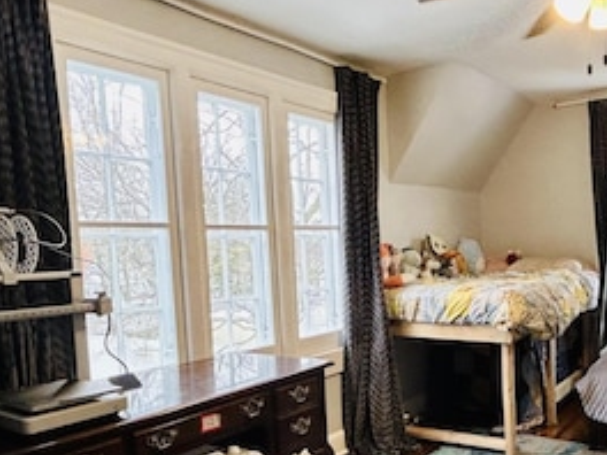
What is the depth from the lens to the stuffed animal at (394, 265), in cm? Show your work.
Edges: (388, 242), (394, 287)
Physical size parallel to the image plane ≈ 28.7 cm
Size in the image = √((394 - 388)² + (287 - 242)²) = 45 px
Focal length ≈ 580 px
Depth = focal length × physical size / size in the image = 580 × 28.7 / 45 = 369.9 cm
